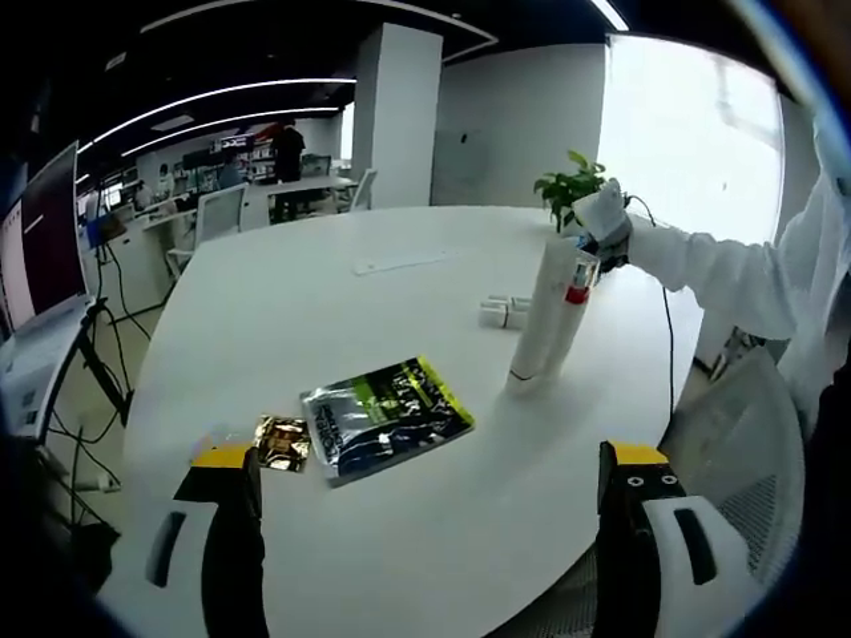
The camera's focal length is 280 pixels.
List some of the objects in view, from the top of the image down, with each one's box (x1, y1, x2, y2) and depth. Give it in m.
1. black monitor: [219, 134, 254, 152], 3.429 m
2. green potted plant: [535, 150, 606, 233], 0.937 m
3. grey mesh chair: [301, 154, 332, 178], 3.198 m
4. grey mesh chair: [338, 169, 378, 213], 1.906 m
5. grey mesh chair: [166, 183, 247, 279], 1.267 m
6. gold foil packet: [254, 415, 310, 472], 0.234 m

